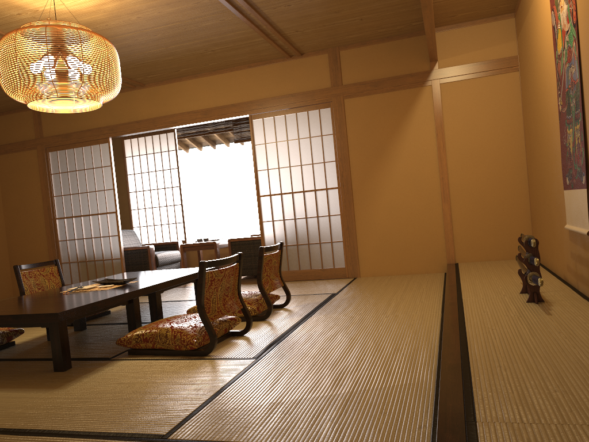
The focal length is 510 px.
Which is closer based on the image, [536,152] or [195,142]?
[536,152]

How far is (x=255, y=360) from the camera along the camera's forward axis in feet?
8.98

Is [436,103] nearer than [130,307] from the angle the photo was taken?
No

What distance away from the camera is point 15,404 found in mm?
2383

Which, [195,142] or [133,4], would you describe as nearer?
[133,4]

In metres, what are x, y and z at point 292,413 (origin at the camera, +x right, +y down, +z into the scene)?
(-0.01, 0.70, 1.96)

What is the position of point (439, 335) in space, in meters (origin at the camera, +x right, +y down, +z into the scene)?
(0.82, 0.59, 2.88)

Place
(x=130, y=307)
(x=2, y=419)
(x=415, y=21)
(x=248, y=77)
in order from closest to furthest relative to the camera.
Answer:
(x=2, y=419) → (x=130, y=307) → (x=415, y=21) → (x=248, y=77)

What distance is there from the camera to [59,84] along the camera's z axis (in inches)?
130

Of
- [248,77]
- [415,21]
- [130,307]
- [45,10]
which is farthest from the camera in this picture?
[248,77]

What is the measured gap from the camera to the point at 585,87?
2.75 m

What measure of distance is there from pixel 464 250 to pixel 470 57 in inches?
76.3

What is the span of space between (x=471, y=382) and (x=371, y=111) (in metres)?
4.02

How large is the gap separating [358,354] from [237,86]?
4069 millimetres

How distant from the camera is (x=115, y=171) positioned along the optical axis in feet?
27.5

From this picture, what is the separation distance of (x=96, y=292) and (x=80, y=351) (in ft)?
1.36

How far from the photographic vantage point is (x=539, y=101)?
4.07 m

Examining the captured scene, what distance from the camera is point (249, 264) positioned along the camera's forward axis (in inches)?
249

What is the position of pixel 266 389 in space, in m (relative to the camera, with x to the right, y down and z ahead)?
(-0.12, 0.70, 2.25)

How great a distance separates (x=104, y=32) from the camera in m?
4.46

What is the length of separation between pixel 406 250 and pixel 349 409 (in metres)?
3.63

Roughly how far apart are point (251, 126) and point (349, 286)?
2.19 meters

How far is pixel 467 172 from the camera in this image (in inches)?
204
